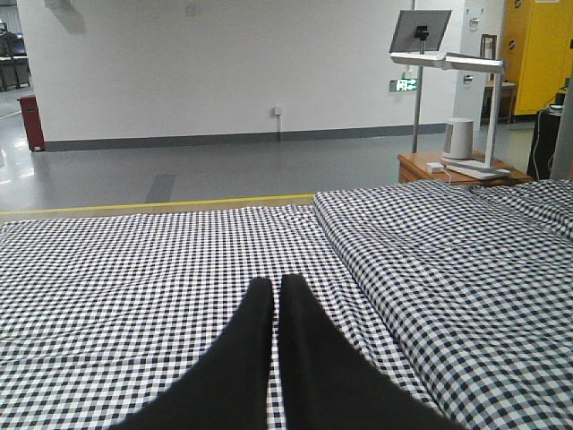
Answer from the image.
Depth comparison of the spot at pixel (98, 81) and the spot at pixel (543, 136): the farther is the spot at pixel (98, 81).
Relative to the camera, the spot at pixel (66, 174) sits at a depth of three hundred eighty-three centimetres.
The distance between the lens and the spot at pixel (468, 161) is one hundred ninety-four centimetres.
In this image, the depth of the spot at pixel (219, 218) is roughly one hundred forty-five centimetres.
